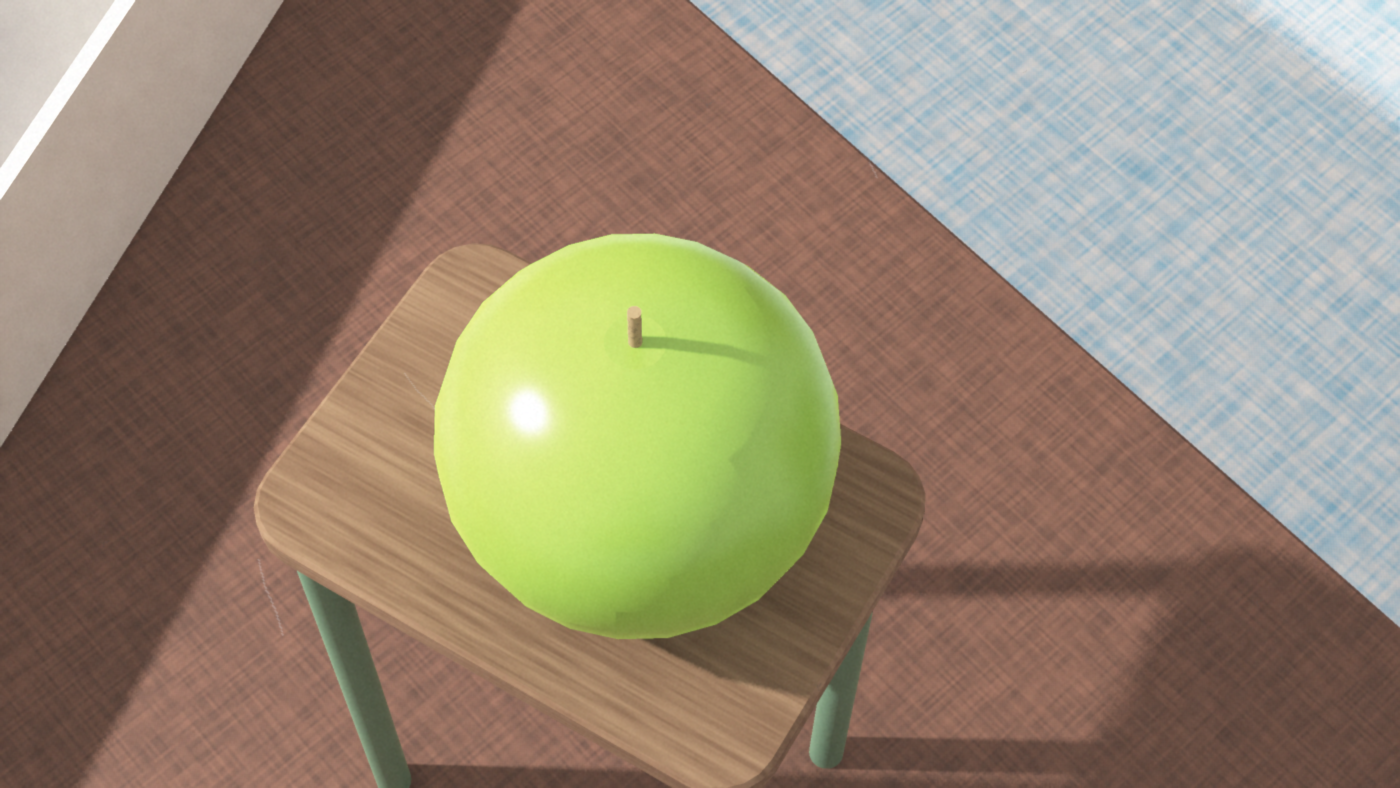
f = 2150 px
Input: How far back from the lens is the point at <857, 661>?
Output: 51.8 centimeters.
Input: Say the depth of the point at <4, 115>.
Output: 68.1 centimeters.
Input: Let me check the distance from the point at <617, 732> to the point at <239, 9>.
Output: 34.9 centimeters.
